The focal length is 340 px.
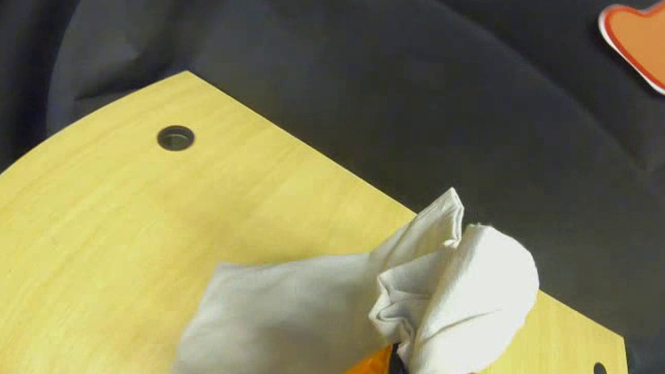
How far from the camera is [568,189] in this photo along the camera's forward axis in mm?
326

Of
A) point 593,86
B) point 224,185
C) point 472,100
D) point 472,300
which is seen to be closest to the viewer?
point 472,300

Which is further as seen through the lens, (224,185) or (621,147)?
(224,185)

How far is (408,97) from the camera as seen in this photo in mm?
366

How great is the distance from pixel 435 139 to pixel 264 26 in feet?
0.935

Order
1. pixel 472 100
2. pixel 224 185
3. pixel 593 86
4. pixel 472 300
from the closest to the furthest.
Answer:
pixel 472 300
pixel 593 86
pixel 472 100
pixel 224 185

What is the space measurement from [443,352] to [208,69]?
55.9 cm

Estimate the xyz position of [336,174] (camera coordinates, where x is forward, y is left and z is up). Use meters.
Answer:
(0.509, -0.005, 0.023)

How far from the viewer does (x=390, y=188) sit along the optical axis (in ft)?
1.602

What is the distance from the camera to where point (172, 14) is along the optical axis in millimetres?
435

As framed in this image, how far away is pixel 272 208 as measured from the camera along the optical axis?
449mm

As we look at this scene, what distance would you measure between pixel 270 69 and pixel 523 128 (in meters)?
0.344

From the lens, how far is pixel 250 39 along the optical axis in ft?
1.371

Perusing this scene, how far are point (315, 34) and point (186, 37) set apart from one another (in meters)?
0.264

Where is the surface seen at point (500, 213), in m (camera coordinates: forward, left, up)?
(0.409, -0.229, -0.040)

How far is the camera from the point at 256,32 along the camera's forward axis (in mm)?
403

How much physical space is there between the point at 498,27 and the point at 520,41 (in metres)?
0.028

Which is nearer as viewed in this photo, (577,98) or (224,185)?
(577,98)

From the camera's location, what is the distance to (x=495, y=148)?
356 millimetres

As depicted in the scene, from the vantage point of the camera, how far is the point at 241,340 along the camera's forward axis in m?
0.264

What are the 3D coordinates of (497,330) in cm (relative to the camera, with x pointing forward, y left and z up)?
(10.8, -6.3, -6.6)

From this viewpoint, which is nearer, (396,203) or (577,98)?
(577,98)

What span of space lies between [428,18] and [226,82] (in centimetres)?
34.6
